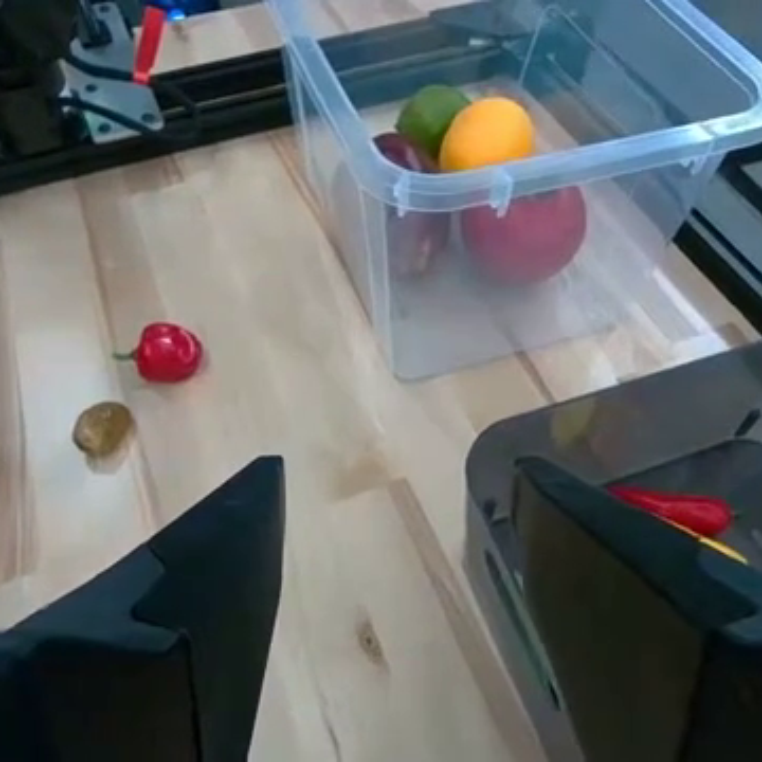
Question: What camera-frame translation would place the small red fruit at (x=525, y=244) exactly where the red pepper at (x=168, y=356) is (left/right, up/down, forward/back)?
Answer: Left by 174 millimeters, then down by 48 millimeters, then forward by 62 millimeters.

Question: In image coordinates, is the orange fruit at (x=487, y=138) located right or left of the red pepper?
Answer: Right.

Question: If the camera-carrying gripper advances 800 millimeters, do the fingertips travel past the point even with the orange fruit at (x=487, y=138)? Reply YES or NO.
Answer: YES.

